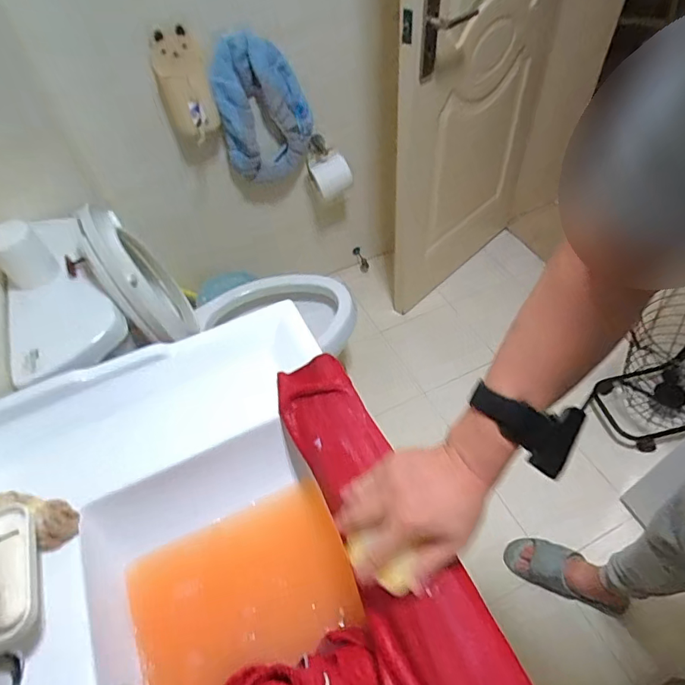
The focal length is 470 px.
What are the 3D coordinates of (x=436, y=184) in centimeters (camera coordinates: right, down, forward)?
(29.8, -50.2, 148.4)

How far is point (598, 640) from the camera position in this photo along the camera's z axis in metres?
1.176

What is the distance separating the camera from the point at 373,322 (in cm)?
174.1

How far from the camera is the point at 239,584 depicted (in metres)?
0.567

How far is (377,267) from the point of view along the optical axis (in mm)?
2013

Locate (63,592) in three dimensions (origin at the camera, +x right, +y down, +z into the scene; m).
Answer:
(-0.305, 0.274, 0.514)

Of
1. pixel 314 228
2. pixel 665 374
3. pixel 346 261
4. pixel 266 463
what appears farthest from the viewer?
pixel 346 261

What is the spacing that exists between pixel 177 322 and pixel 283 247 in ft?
2.628

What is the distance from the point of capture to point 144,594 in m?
0.543

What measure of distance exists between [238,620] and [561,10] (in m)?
1.752

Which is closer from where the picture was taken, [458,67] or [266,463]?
[266,463]

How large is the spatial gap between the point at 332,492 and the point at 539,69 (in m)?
1.554

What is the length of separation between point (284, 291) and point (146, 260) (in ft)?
1.291

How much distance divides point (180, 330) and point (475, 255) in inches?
51.62

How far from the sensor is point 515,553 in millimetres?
1220

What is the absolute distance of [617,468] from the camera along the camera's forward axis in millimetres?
1397

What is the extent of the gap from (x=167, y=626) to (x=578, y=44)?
194.2 centimetres

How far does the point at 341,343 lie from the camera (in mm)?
1396

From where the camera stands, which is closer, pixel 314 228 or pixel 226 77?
pixel 226 77

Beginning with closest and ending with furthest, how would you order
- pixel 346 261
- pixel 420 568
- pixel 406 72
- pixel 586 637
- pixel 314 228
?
pixel 420 568 < pixel 406 72 < pixel 586 637 < pixel 314 228 < pixel 346 261

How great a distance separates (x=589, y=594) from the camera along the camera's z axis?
3.651 ft

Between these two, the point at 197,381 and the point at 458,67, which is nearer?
the point at 197,381

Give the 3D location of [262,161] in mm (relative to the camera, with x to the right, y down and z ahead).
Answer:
(-241, -545, 1411)
